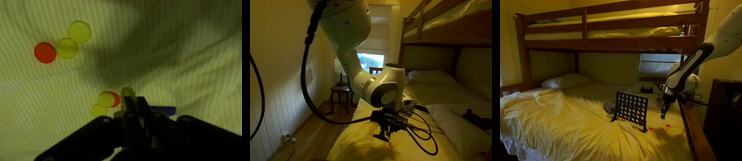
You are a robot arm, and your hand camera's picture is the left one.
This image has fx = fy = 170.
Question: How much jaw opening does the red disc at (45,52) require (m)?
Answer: 0.033 m

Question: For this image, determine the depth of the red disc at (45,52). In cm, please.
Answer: 26.6 cm

